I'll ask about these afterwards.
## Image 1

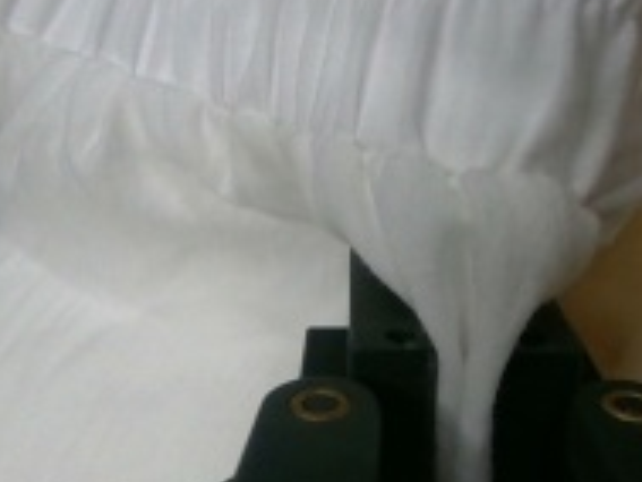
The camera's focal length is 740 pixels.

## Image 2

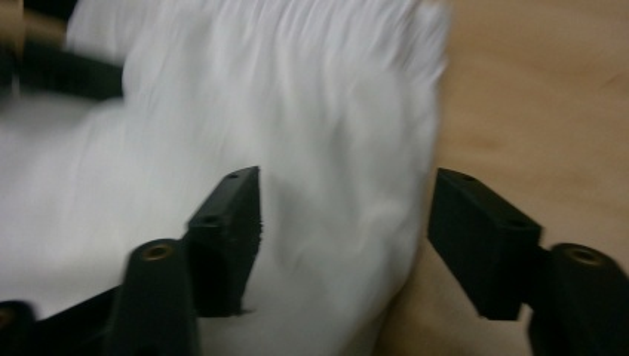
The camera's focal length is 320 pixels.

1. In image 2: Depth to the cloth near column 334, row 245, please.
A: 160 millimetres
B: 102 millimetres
B
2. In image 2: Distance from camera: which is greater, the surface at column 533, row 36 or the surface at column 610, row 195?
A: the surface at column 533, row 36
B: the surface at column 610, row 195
A
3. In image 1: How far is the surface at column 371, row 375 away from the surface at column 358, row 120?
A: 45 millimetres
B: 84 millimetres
A
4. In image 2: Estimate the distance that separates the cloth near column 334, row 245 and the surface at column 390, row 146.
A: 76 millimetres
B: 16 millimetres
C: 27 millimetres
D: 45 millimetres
D
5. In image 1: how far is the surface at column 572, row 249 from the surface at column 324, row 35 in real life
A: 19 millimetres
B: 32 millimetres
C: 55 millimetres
C
